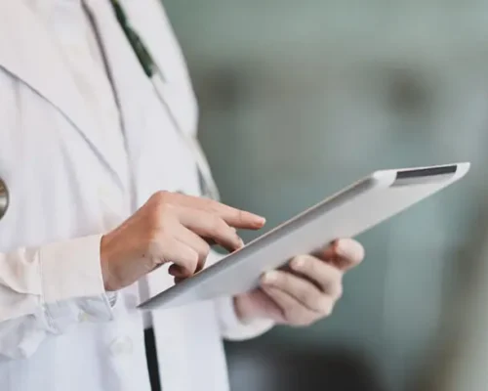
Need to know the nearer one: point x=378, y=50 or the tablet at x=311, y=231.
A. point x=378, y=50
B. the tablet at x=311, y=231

B

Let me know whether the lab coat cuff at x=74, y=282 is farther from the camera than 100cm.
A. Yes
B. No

B

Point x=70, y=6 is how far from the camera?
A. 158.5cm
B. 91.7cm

B

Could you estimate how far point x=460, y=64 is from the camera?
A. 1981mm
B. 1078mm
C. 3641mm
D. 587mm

B

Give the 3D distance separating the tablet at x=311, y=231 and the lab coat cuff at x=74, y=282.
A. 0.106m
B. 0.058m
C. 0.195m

C

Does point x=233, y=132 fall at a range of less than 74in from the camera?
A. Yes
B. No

A

